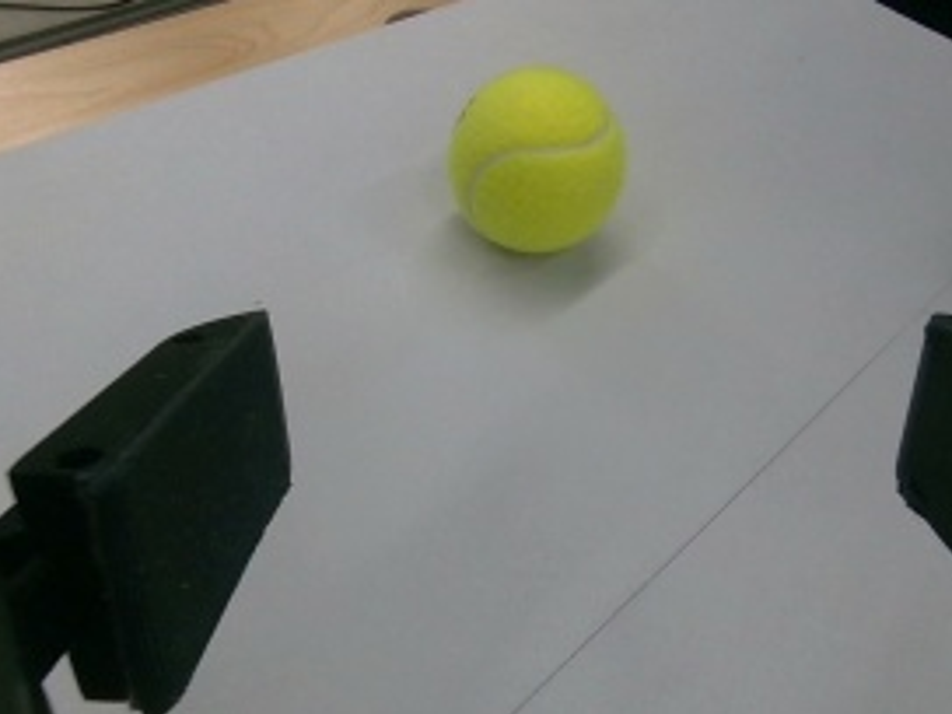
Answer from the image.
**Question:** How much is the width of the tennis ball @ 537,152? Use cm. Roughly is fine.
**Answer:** My estimate is 6 centimetres.

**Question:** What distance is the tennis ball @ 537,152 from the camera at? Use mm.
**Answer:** Depth: 258 millimetres.

